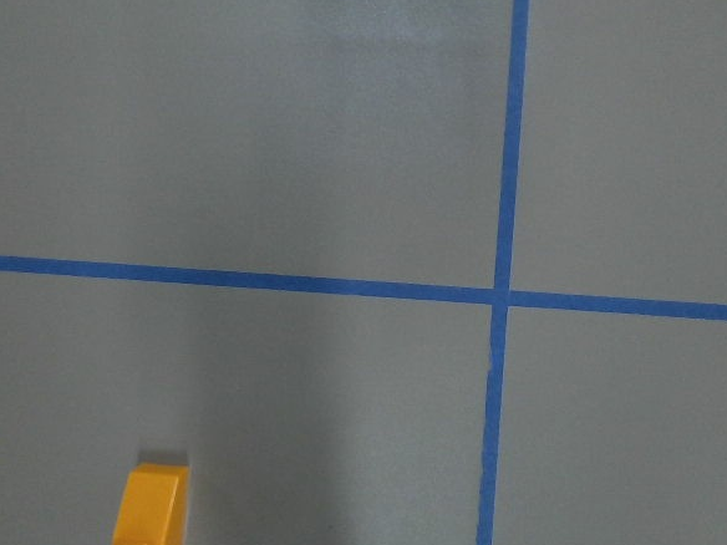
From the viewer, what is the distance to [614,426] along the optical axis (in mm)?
363

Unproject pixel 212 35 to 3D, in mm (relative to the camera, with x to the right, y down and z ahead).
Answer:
(-97, -153, 370)

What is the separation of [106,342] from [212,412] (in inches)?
3.23

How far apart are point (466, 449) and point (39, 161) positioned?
0.332 meters

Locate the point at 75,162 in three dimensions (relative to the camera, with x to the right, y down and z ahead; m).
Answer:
(-0.187, -0.071, 0.371)

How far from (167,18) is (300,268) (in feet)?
0.602

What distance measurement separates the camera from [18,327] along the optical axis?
0.370 m

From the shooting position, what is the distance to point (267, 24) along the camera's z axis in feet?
1.212

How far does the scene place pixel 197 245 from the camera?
36.9 cm

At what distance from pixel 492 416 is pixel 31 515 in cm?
30.4

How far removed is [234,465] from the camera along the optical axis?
367 millimetres

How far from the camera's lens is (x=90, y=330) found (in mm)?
370

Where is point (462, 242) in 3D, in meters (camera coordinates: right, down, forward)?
(0.063, -0.019, 0.366)

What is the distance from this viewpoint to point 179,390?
36.8 cm

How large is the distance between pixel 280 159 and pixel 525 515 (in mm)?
274

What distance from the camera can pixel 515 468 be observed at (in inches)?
14.32

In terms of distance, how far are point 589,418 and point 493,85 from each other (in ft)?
0.719

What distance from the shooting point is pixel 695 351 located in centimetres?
36.3
